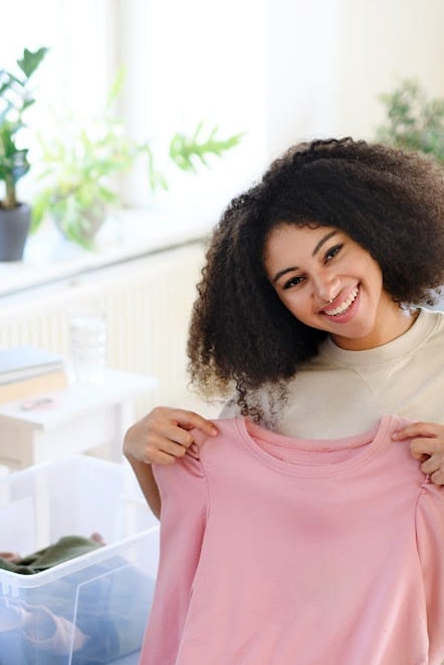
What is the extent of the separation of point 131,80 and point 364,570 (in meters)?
2.38

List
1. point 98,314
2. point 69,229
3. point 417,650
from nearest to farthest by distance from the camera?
point 417,650 → point 98,314 → point 69,229

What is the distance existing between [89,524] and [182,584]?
0.69m

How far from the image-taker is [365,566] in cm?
200

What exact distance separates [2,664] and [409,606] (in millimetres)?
644

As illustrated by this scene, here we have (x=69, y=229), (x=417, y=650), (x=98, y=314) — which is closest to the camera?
(x=417, y=650)

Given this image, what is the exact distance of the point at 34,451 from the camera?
2.89m

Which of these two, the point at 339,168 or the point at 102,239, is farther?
the point at 102,239

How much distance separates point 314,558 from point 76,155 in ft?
6.56

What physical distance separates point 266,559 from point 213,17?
7.26ft

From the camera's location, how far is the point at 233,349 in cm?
211

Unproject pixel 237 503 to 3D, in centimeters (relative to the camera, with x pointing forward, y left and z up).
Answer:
(207, -2, -23)

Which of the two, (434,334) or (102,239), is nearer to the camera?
(434,334)

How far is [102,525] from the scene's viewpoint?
2.76 metres

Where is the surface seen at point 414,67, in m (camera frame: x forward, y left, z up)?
(4.36, -0.54, 0.74)

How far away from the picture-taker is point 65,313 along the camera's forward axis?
11.7 ft

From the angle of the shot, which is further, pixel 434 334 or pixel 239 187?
pixel 239 187

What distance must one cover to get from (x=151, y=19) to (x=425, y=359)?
86.9 inches

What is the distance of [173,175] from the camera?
414 cm

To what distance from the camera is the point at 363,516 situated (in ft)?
6.58

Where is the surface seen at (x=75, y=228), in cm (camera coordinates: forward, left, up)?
(378, 36, 25)

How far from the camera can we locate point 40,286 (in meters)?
3.65

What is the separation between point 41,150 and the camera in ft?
12.5
